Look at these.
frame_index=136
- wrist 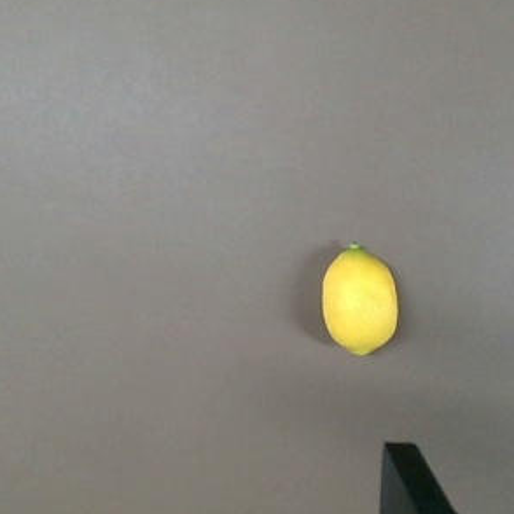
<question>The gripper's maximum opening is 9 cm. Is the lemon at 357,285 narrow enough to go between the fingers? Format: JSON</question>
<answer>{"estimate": true}</answer>
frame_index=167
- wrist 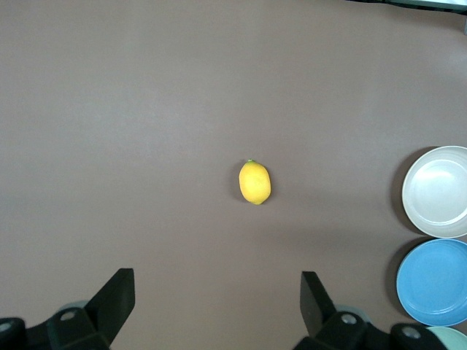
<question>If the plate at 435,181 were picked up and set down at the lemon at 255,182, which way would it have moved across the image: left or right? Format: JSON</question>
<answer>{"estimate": "left"}</answer>
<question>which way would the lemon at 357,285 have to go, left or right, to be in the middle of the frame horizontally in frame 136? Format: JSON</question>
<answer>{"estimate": "left"}</answer>
